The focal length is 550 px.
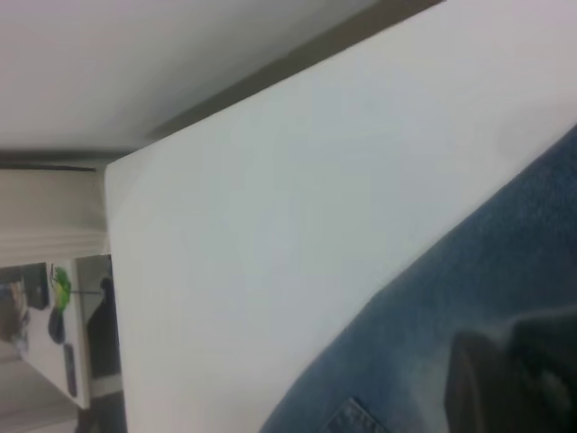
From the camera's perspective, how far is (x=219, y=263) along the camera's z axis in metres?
0.51

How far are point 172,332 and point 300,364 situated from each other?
236mm

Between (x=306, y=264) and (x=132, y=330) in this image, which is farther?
(x=132, y=330)

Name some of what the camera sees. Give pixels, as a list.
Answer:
- leg [433, 343]

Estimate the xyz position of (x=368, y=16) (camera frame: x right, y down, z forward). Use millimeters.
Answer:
(61, -150, 402)

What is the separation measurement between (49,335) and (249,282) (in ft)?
4.89

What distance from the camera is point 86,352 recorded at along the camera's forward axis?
153.2 cm

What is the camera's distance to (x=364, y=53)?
347 mm

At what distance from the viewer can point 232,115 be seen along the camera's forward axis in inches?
18.65

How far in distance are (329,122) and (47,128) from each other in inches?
17.87

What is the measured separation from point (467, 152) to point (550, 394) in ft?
0.66

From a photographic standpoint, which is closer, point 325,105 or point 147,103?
point 325,105

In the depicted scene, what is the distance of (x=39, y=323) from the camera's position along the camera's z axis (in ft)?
6.35

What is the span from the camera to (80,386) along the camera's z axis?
1.54 meters

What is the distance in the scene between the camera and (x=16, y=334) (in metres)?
2.38

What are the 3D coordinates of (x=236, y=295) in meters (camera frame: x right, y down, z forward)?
(-0.042, 0.065, 0.485)

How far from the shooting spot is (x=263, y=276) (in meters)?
0.45
